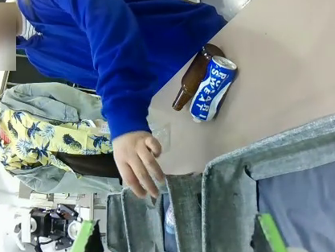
How far is the blue can at pixel column 213, row 88 from me, looking through this camera, in centimetres? approximately 56.0 cm
Is the camera closer to point column 76, row 160 than to point column 214, row 188? Write 1 for yes and 0 for no. 0
Tell me the distance from the viewpoint to point column 180, row 60. (Unit: centimetres) approximately 87.9 cm
How far does point column 249, row 13 lie from the point of view of this shot, in centimetres? approximately 52.9 cm
From where the camera stands, is point column 73, row 123 or point column 248, row 59 closer? point column 248, row 59
How far into the scene is point column 42, row 157, counting from the camera, in centimetres? approximately 128.0 cm
